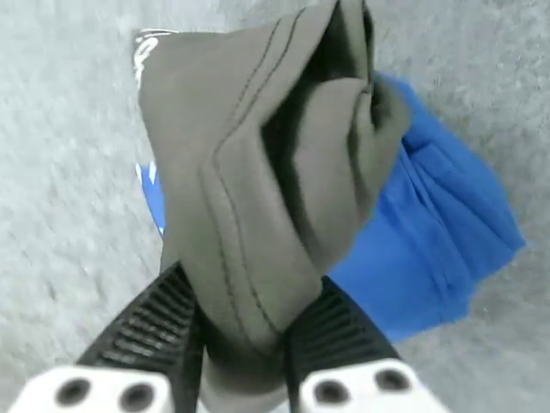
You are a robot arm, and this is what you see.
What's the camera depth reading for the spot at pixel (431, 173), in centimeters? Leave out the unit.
19.5
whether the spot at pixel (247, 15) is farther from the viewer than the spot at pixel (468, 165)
Yes.
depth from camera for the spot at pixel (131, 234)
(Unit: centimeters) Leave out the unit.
29.5
